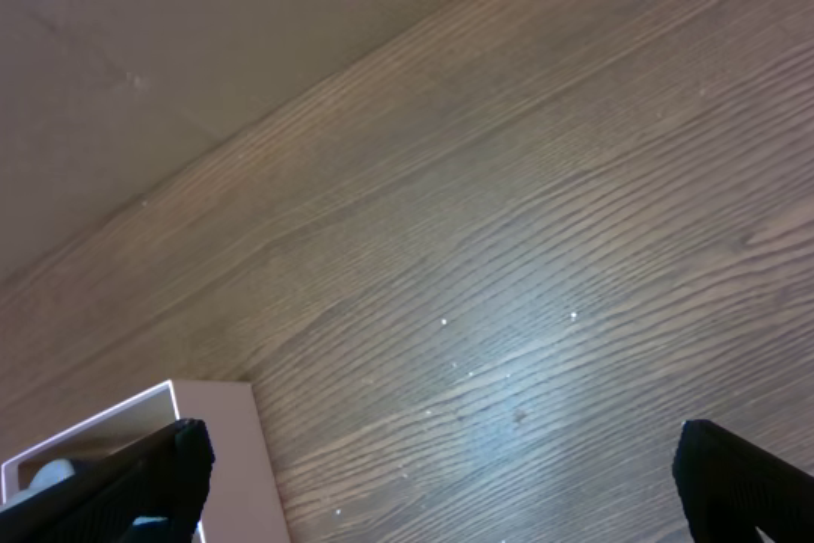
Please report the distance between the fingertips and the box seen at <244, 519>. Use a full sentence.
Answer:
The straight-line distance between the gripper tips and the box seen at <244, 519> is 382 millimetres.
